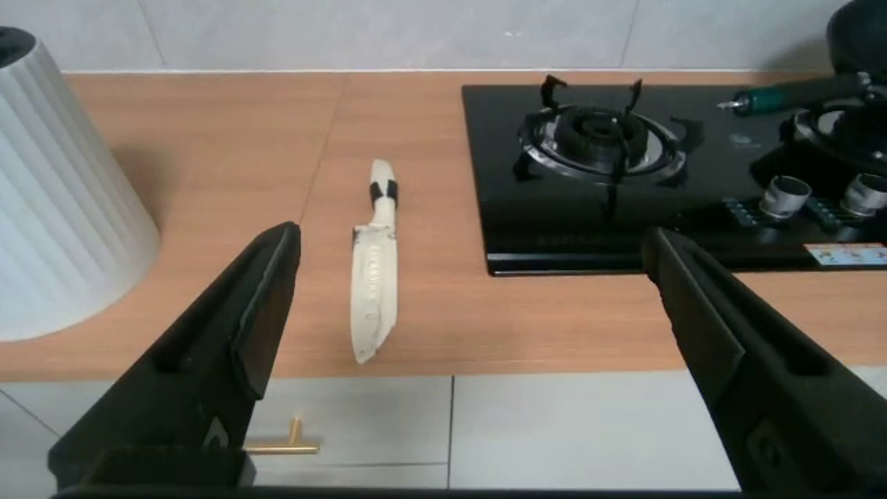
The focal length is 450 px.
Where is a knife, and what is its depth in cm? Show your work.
Location: (374, 265)
Opposite edges: (352, 261), (397, 261)
Size in the image = 397 - 352 = 45 px
Real size ≈ 4.1 cm
Depth = focal length * real size / size in the image = 450 * 4.1 / 45 = 41.0 cm
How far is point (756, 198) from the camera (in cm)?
49.3
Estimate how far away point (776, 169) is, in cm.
52.7
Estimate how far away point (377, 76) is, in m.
0.720
